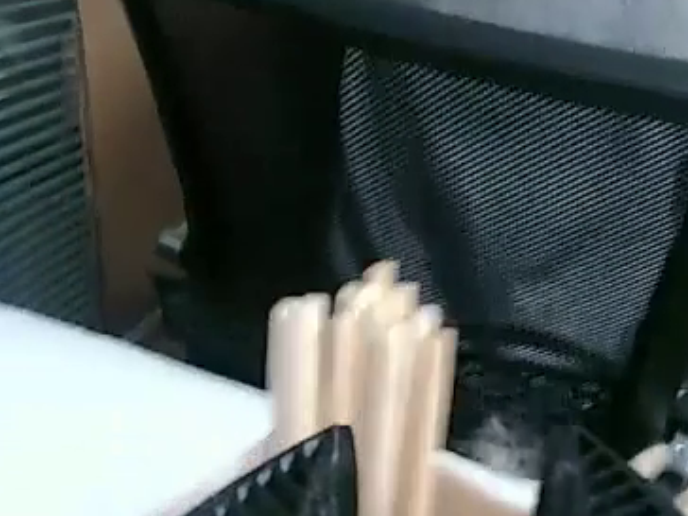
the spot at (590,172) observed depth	51.5 cm
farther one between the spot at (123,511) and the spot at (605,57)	the spot at (605,57)
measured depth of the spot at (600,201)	52.4 cm
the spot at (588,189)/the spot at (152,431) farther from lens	the spot at (588,189)
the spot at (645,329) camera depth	55.4 cm
